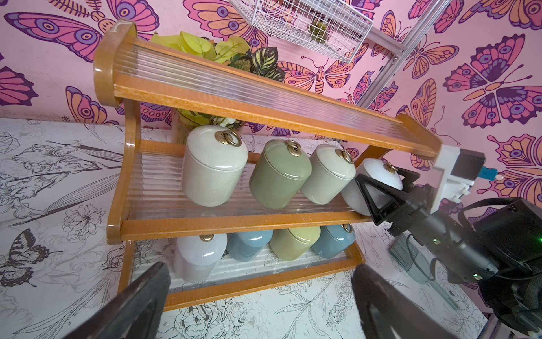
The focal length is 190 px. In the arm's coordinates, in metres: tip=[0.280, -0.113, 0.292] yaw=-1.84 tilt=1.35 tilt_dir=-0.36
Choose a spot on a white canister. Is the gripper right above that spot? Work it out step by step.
White canister: at (332, 163)
Where the gripper would land: below the picture
Offset right in the picture ≈ 0.134 m
Offset up in the picture ≈ 0.188 m
Picture right, in the arm's axes = (cos(yaw), sin(yaw)) = (cos(-1.84), sin(-1.84)) = (-0.266, -0.964)
Picture up, in the arm's axes = (-sin(yaw), cos(yaw)) = (0.964, -0.266)
Move = offset right × picture right + offset up × picture up = 0.134 × (-0.266, -0.964) + 0.188 × (0.964, -0.266) = (0.146, -0.179) m
Target = tip + move = (0.280, -0.113) + (0.146, -0.179) = (0.426, -0.292) m
Length of the move = √(0.146² + (-0.179)²) = 0.231 m
Lined up (within 0.02 m)? 0.231 ≥ 0.02, so no
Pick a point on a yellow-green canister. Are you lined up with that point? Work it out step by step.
Yellow-green canister: at (290, 241)
Where the gripper would land: below the picture
Offset right in the picture ≈ 0.134 m
Offset up in the picture ≈ 0.146 m
Picture right, in the arm's axes = (cos(yaw), sin(yaw)) = (cos(-1.84), sin(-1.84)) = (-0.266, -0.964)
Picture up, in the arm's axes = (-sin(yaw), cos(yaw)) = (0.964, -0.266)
Move = offset right × picture right + offset up × picture up = 0.134 × (-0.266, -0.964) + 0.146 × (0.964, -0.266) = (0.105, -0.168) m
Target = tip + move = (0.280, -0.113) + (0.105, -0.168) = (0.385, -0.281) m
Length of the move = √(0.105² + (-0.168)²) = 0.198 m
Lined up (within 0.02 m)? 0.198 ≥ 0.02, so no
